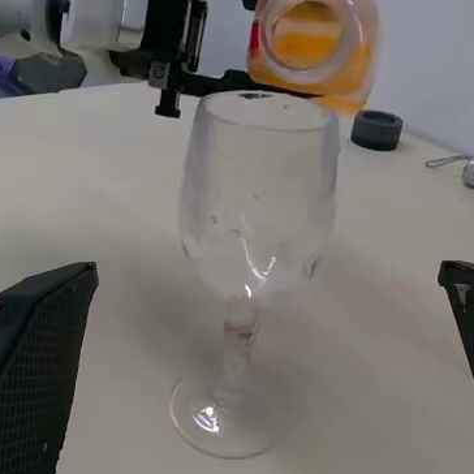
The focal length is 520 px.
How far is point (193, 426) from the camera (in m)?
0.27
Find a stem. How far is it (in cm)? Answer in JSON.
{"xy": [242, 313], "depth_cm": 24.4}
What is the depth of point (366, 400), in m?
0.30
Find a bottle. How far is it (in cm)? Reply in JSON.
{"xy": [315, 33], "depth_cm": 22.7}
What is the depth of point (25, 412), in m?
0.07
